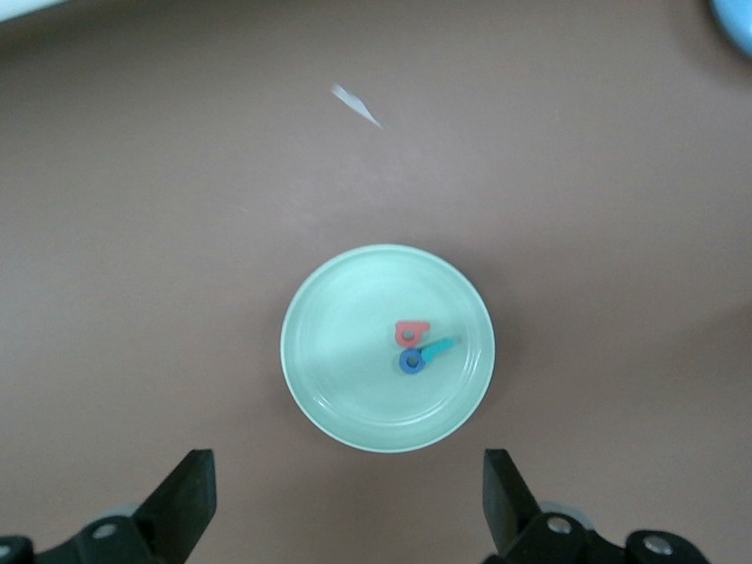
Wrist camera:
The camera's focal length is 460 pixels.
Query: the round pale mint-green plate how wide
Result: ~197 millimeters.
